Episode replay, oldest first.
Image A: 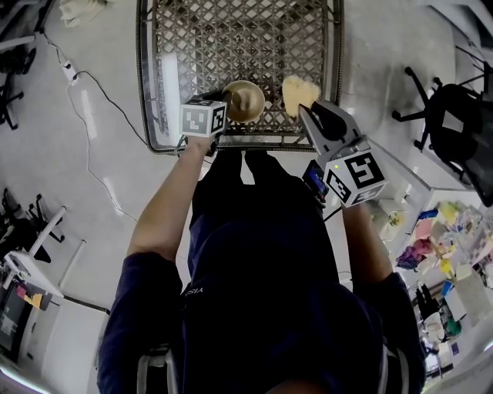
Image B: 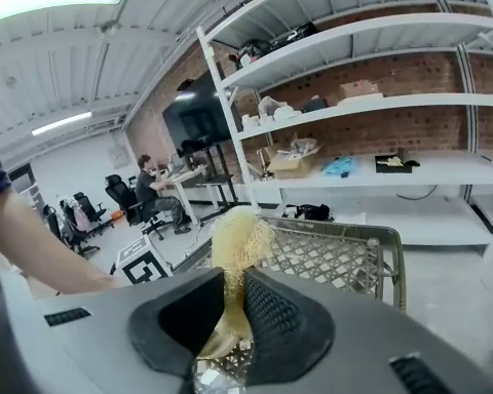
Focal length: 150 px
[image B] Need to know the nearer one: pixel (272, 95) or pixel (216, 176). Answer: pixel (272, 95)
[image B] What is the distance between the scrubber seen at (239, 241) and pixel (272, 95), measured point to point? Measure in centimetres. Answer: 155.7
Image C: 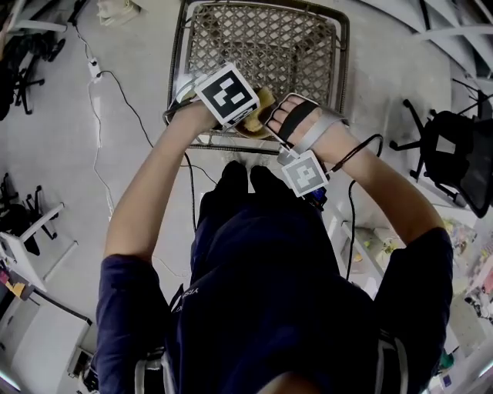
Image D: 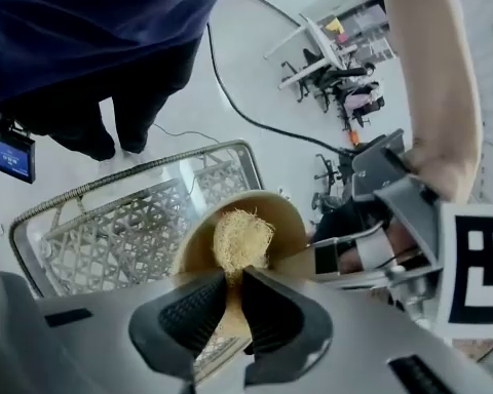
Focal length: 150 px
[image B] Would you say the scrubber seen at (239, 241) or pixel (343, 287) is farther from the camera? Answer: pixel (343, 287)
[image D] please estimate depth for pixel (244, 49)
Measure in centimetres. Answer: 140.8
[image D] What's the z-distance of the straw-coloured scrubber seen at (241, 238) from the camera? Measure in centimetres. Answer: 11.3
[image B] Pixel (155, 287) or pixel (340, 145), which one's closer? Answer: pixel (155, 287)
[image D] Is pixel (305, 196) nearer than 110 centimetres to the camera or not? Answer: No.
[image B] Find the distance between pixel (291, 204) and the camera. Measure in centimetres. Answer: 144.5
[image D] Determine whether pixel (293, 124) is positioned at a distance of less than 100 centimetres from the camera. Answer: No.
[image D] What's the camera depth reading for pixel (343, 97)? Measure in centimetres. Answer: 219.3
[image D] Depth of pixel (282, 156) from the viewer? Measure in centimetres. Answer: 158.4
